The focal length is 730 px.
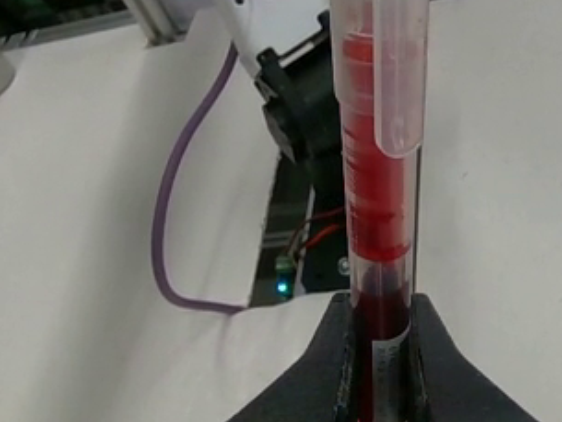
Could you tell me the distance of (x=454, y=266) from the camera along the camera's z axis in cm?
50.3

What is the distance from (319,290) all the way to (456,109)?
0.201 metres

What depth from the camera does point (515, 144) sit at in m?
0.552

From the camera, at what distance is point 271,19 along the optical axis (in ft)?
1.514

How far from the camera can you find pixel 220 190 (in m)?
0.643

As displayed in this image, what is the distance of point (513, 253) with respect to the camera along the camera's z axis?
19.27 inches

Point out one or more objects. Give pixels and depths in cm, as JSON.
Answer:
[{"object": "red pen", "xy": [376, 120], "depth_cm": 8.4}]

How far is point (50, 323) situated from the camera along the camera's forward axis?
0.622 metres

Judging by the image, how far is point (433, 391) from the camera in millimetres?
90

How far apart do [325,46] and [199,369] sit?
0.242 m

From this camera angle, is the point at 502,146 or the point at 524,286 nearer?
the point at 524,286

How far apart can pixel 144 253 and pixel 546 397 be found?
0.353 meters

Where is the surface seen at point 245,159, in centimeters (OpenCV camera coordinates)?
(-2.9, -4.6, 65.5)

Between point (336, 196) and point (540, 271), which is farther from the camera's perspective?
point (336, 196)

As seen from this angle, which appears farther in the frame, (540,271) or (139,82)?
(139,82)

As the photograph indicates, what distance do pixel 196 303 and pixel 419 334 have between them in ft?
1.521

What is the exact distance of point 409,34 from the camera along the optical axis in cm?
7.7

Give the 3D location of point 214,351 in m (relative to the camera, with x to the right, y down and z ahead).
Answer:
(-0.046, 0.101, 0.535)
